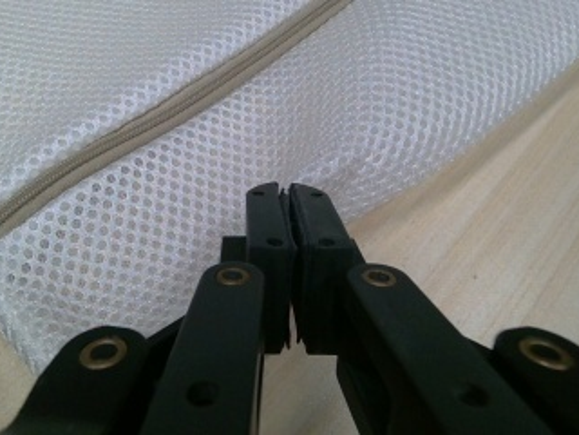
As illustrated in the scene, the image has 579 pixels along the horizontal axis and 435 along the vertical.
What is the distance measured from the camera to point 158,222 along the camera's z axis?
0.102m

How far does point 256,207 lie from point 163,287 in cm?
3.2

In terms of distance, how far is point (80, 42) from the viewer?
14.4 cm

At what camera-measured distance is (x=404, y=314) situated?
65 mm

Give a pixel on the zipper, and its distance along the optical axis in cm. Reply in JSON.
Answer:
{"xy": [147, 127], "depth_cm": 11.4}

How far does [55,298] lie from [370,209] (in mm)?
88

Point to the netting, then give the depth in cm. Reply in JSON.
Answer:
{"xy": [418, 82], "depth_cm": 12.9}

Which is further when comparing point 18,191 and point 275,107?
point 275,107

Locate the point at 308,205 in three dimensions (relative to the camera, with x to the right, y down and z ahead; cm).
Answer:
(0.4, -0.3, 9.6)

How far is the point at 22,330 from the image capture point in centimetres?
8.8

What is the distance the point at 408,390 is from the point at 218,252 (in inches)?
2.54

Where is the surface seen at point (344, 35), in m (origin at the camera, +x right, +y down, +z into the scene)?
(0.020, -0.068, 0.149)

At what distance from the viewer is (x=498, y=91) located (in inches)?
5.48

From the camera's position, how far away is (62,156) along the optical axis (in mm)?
103

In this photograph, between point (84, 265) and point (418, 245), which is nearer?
point (84, 265)

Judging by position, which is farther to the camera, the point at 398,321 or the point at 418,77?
the point at 418,77

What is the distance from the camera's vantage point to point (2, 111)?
0.117m

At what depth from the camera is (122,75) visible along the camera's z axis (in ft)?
0.410

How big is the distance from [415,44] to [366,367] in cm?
11.5
